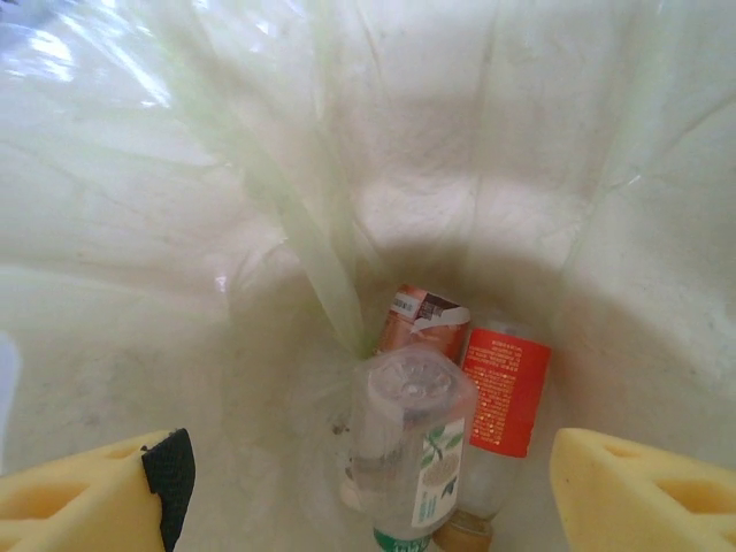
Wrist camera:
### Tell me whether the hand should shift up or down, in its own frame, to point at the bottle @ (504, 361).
down

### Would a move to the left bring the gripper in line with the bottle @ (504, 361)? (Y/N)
N

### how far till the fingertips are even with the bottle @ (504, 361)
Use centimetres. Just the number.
17.4

